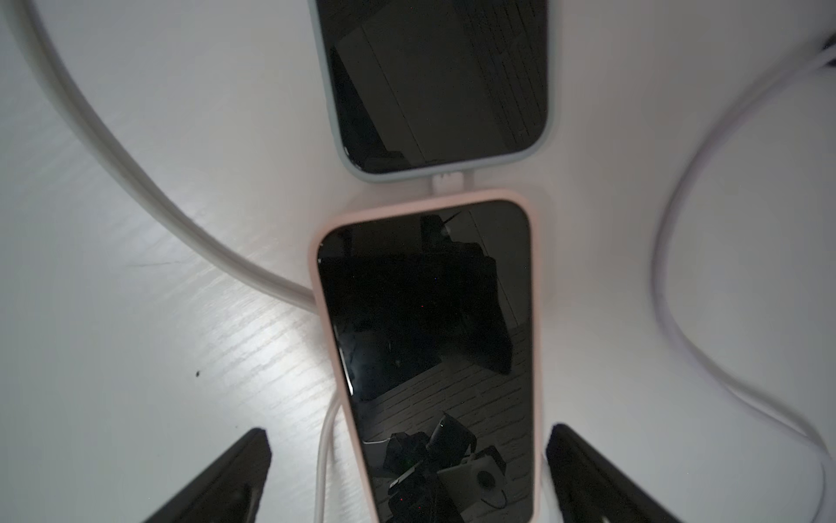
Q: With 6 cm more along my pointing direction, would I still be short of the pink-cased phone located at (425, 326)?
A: Nope.
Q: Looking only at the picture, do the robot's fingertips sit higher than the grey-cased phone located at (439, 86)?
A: Nope.
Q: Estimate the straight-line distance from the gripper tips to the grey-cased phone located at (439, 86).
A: Approximately 4.2 in.
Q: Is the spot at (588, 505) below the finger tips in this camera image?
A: Yep.
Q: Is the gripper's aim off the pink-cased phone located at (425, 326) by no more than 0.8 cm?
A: Nope.
